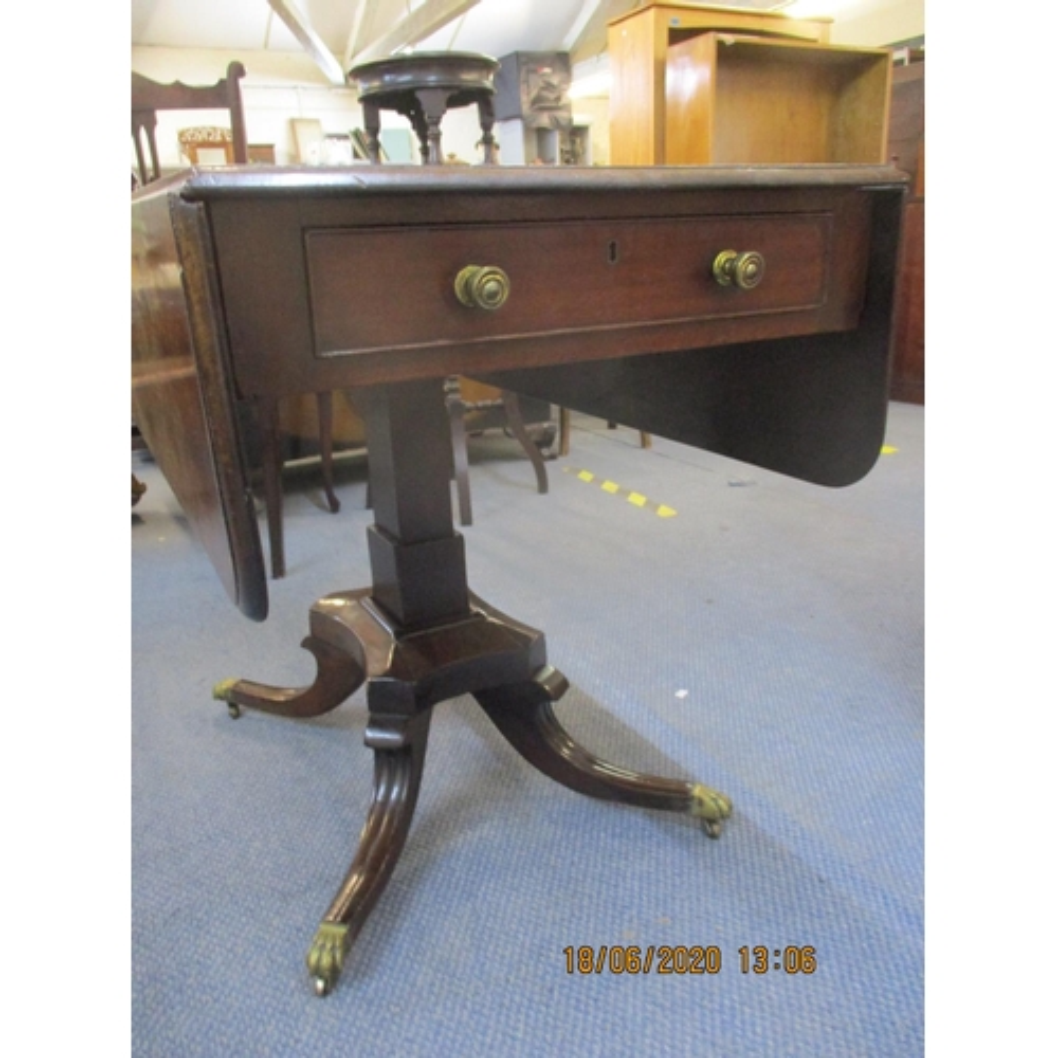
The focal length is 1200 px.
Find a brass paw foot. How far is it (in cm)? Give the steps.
Pixel: (326, 955)
Opposite edges: (318, 993), (335, 923)
Span in pixels = √((335 − 318)² + (993 − 923)²) = 72 px
Actual span ≈ 7.1 cm
Distance from the camera = focal length × actual span ÷ span in pixels = 1200 × 7.1 ÷ 72 = 118.3 cm
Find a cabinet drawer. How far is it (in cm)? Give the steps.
Pixel: (563, 280)
Opposite edges: (309, 293), (855, 276)
Span in pixels = √((855 − 309)² + (293 − 276)²) = 546 px
Actual span ≈ 43.7 cm
Distance from the camera = focal length × actual span ÷ span in pixels = 1200 × 43.7 ÷ 546 = 96.0 cm
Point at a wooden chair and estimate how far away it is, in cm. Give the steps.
Pixel: (238, 155)
Opposite edges: (178, 83), (284, 570)
Span in pixels = √((284 − 178)² + (570 − 83)²) = 498 px
Actual span ≈ 88.4 cm
Distance from the camera = focal length × actual span ÷ span in pixels = 1200 × 88.4 ÷ 498 = 213.0 cm
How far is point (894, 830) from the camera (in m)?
1.378
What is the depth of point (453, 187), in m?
0.908
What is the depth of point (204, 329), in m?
0.873
